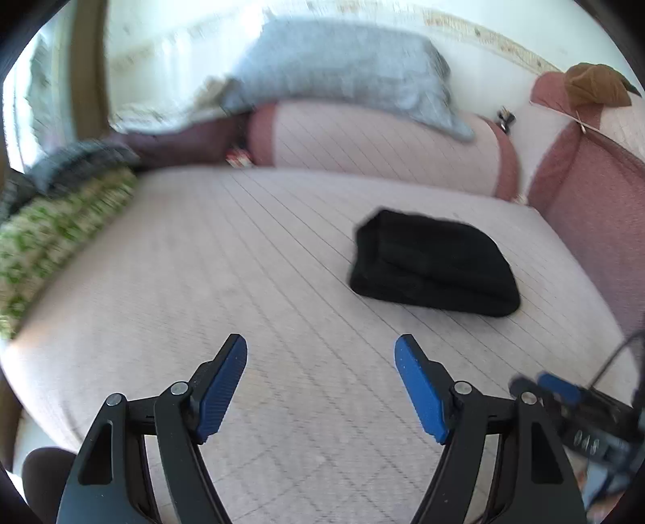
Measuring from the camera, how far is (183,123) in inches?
19.89

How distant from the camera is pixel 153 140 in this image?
1.640 feet

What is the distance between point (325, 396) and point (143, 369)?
0.583ft

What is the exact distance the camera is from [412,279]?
22.6 centimetres

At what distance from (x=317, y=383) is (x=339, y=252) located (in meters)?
0.185

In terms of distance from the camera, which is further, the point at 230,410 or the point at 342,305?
the point at 342,305

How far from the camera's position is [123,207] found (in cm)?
44.0

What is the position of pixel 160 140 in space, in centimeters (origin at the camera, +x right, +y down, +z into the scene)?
(-43.9, -35.4, 50.3)

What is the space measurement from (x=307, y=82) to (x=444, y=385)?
0.659 m

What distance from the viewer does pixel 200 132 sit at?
517 mm

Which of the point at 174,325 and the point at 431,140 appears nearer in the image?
the point at 174,325

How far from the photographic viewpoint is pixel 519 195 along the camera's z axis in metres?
0.547

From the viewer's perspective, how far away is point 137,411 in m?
0.058

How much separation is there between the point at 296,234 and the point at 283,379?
8.79 inches

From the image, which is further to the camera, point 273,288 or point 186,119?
point 186,119

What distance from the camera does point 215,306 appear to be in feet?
0.844

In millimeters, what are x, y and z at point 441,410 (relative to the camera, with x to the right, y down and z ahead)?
(38, 44, 63)

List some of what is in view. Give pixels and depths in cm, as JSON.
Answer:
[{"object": "pants", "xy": [433, 268], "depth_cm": 24.8}, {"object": "mattress", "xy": [242, 262], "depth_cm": 31.4}, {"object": "bolster", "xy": [383, 149], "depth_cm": 55.2}]
